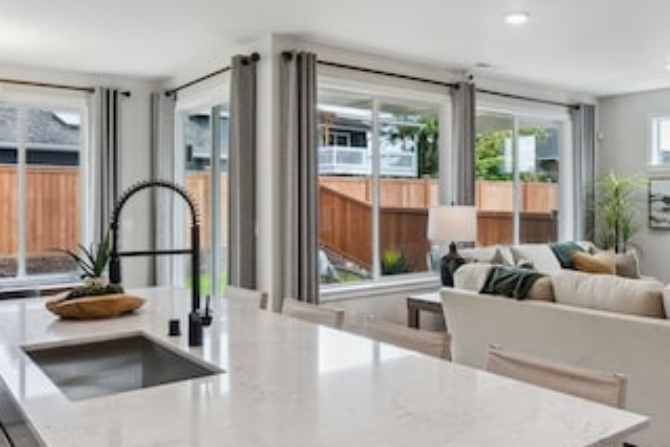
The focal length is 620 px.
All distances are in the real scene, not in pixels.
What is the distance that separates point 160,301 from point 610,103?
20.7 feet

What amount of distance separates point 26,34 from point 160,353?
11.8ft

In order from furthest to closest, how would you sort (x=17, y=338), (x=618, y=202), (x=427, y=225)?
(x=618, y=202), (x=427, y=225), (x=17, y=338)

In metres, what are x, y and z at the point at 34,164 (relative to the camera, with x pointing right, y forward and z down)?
(-2.90, 6.17, -0.59)

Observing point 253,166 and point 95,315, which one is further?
point 253,166

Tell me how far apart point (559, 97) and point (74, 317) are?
6044mm

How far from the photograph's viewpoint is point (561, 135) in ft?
23.8

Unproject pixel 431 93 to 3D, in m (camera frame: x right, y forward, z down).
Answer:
(0.92, 5.76, -1.23)

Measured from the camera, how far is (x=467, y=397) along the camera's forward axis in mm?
1465

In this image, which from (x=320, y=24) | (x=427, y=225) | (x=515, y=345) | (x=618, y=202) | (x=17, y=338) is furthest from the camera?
(x=618, y=202)

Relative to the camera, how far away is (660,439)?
124 inches

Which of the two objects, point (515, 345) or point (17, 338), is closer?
point (17, 338)

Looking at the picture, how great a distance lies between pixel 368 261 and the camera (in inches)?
223

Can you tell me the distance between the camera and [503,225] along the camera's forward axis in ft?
22.3

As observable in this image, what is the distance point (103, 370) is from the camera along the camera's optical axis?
2201 millimetres

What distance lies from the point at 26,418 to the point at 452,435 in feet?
2.99

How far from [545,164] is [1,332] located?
6.23 m

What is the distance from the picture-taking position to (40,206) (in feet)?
20.3

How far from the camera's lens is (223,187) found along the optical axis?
612cm

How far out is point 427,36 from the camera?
4.73 meters

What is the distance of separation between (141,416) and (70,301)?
127 cm

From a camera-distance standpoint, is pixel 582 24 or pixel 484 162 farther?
pixel 484 162

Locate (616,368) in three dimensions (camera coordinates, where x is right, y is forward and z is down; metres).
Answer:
(1.47, 3.24, 0.75)
